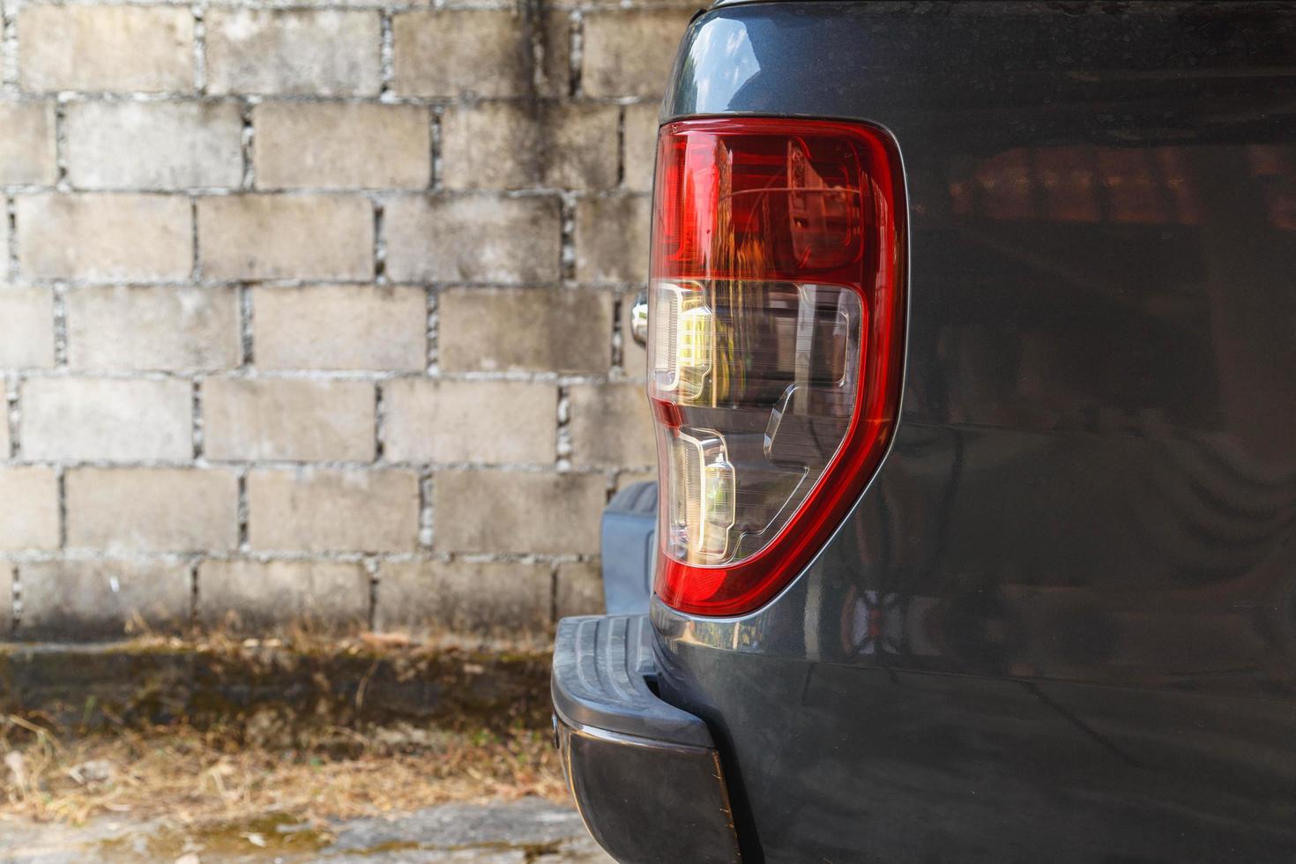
the cinder block at [341, 145] depth (from camera)	3.40 m.
the weathered grey block at [153, 144] observed depth	3.40 m.
object length the weathered grey block at [153, 144]	0.39 m.
the cinder block at [341, 145] max extent	0.39 m.
